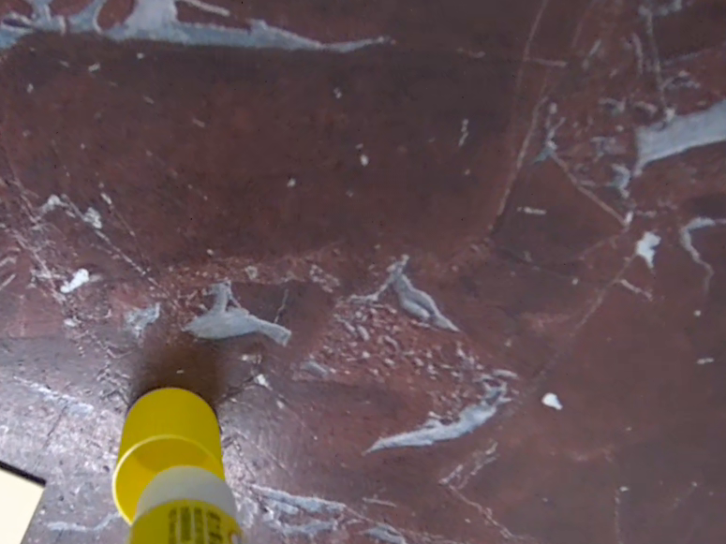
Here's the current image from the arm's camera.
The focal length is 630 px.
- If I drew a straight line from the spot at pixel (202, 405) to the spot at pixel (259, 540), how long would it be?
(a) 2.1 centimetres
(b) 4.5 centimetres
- (b) 4.5 centimetres
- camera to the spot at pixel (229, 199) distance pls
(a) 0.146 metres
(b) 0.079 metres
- (a) 0.146 metres
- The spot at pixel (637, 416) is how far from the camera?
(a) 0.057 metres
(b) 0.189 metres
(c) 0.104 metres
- (b) 0.189 metres
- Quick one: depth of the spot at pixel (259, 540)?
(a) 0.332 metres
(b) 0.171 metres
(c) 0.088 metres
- (b) 0.171 metres
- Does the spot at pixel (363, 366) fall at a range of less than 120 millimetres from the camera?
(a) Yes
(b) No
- (b) No
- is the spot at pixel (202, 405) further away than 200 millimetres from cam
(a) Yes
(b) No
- (b) No
